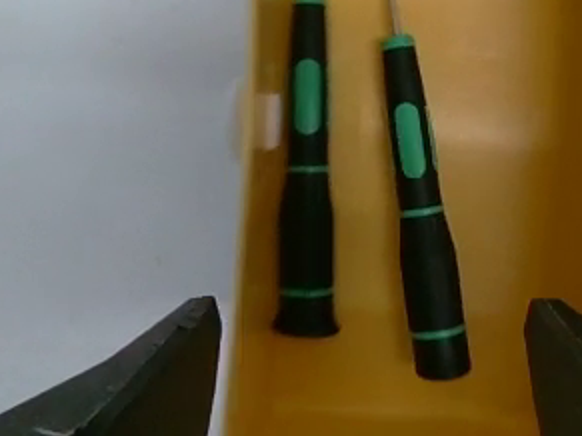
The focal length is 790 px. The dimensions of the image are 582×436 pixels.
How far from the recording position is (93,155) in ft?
1.283

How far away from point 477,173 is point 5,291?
0.880ft

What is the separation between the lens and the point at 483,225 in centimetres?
22.5

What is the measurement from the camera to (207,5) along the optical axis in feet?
1.236

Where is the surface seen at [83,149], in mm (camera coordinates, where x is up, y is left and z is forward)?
(34, 99, 391)

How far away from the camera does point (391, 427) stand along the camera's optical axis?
227 millimetres

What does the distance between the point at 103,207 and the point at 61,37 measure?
3.28 inches

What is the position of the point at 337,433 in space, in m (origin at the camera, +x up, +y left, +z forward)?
(-0.060, -0.013, 0.224)

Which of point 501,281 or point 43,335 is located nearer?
point 501,281

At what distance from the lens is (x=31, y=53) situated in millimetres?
387

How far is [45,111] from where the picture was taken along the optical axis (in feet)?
1.280

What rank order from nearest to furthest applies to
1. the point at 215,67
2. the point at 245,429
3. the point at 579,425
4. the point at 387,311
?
the point at 579,425, the point at 245,429, the point at 387,311, the point at 215,67

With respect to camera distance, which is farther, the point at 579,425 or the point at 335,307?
the point at 335,307

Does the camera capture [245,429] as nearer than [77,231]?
Yes

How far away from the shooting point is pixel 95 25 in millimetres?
383

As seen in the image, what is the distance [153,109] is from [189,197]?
45mm

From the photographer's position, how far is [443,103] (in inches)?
8.75

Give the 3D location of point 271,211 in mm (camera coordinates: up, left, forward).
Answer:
(2, 5, 212)

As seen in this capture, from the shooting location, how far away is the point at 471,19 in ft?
0.719

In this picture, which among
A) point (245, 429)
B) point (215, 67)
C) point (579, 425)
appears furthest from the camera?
point (215, 67)

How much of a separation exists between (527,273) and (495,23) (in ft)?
0.239

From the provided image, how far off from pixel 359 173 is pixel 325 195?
13mm
